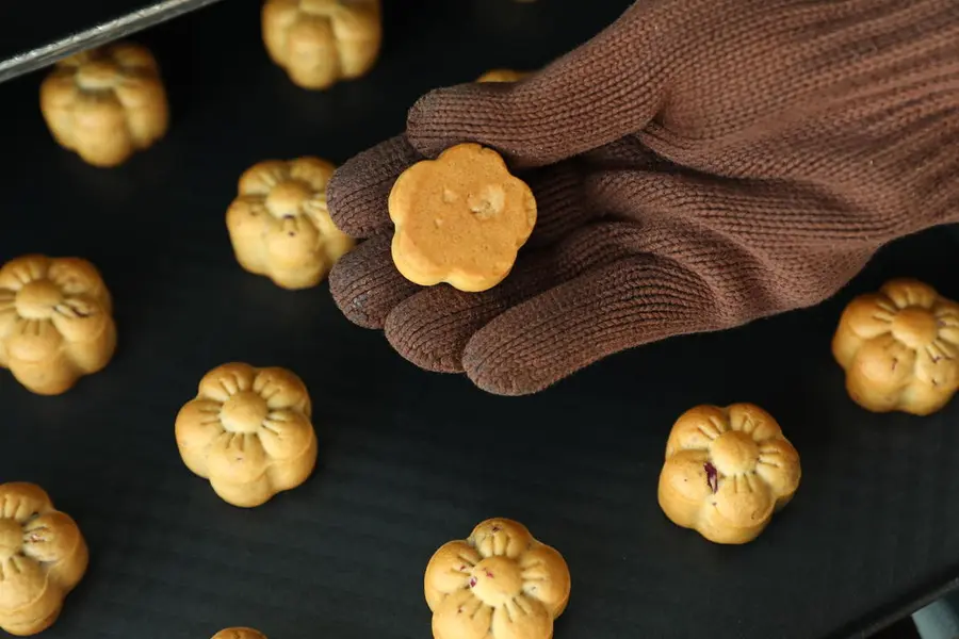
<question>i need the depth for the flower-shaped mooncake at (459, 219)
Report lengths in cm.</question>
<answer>57.1 cm</answer>
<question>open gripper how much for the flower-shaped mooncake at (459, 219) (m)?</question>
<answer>0.045 m</answer>
